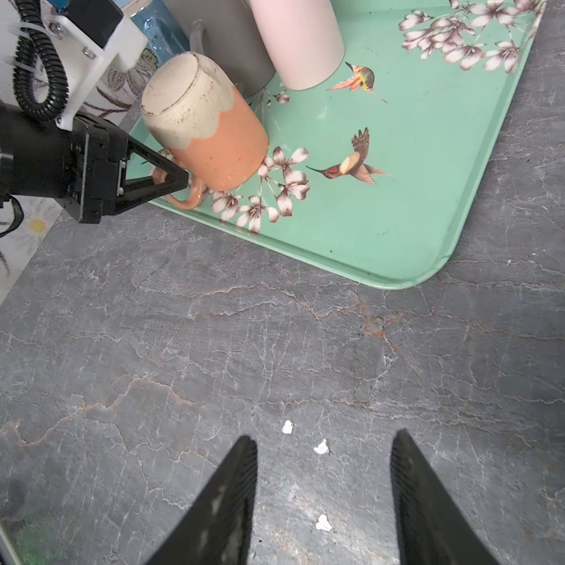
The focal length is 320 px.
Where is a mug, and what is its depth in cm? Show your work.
Location: (199, 116)
Edges: (160, 143), (246, 102)
Span in pixels = √((246 − 160)² + (143 − 102)²) = 95 px
Physical span ≈ 8.7 cm
Distance = focal length × physical span ÷ span in pixels = 320 × 8.7 ÷ 95 = 29.3 cm
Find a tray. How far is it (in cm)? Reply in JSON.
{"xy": [381, 232], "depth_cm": 26.3}
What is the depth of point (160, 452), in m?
0.268
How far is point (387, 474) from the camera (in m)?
0.204
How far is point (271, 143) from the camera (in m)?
0.348
